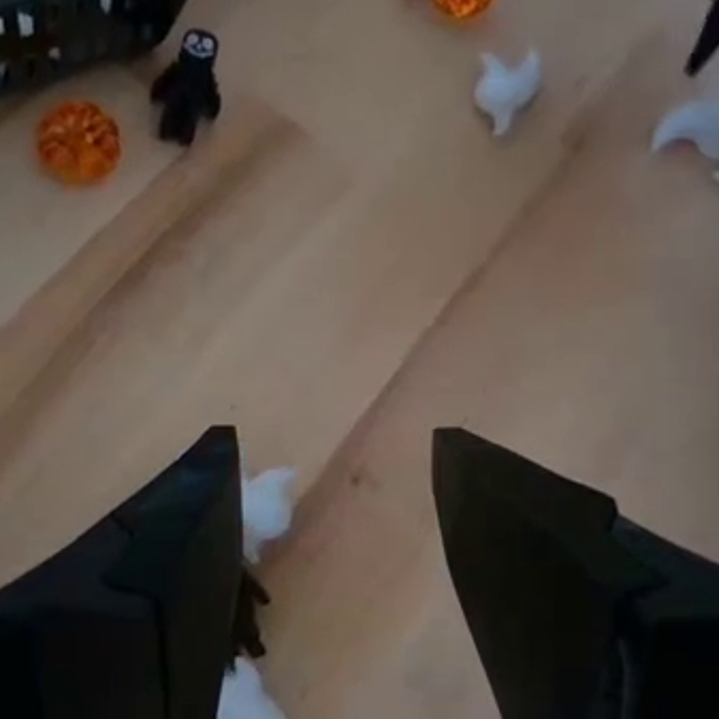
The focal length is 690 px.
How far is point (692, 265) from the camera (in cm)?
24.6
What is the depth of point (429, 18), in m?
0.245
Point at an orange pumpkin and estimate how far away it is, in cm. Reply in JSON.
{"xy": [77, 139], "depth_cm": 19.5}
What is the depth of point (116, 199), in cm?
20.2
